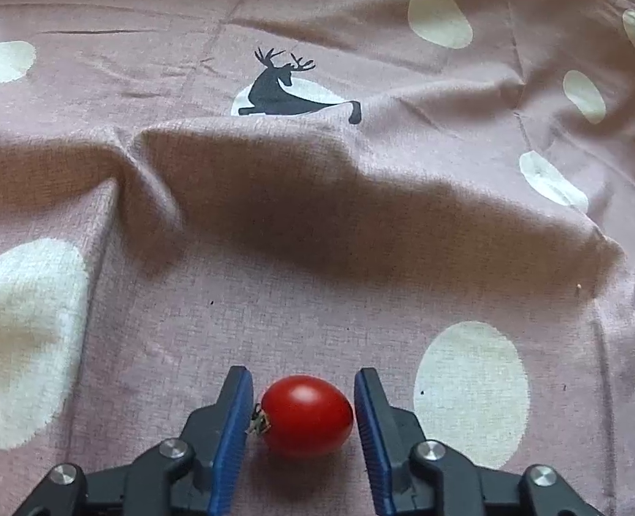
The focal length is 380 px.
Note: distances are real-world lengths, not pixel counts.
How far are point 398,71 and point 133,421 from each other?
0.841ft

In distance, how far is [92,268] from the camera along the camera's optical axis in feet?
0.317

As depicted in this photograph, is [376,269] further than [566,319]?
No

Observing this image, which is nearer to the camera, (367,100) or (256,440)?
(256,440)

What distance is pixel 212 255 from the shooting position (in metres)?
0.137

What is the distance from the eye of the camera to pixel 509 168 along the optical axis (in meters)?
0.221

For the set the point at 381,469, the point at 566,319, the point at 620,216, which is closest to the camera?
the point at 381,469

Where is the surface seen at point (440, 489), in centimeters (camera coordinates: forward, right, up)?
(6.2, 2.5, -4.6)

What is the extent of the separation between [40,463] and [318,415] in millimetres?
82

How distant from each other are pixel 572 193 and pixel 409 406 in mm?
217

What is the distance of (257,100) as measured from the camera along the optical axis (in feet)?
0.609

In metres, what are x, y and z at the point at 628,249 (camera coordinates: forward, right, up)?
(0.246, 0.272, 0.013)

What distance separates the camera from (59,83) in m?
0.154

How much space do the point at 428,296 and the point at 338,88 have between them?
0.440 ft

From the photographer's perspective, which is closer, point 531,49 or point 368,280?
point 368,280

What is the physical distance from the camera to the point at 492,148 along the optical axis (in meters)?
0.228

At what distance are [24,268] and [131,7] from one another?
0.719 ft

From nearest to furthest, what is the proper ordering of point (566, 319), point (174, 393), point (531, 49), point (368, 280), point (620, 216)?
1. point (174, 393)
2. point (368, 280)
3. point (566, 319)
4. point (620, 216)
5. point (531, 49)

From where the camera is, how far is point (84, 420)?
0.282ft

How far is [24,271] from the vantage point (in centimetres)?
9.0

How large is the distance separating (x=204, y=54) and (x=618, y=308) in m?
0.286

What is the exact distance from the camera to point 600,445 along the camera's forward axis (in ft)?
0.456

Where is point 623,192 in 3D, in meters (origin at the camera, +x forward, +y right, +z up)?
(0.292, 0.318, 0.076)
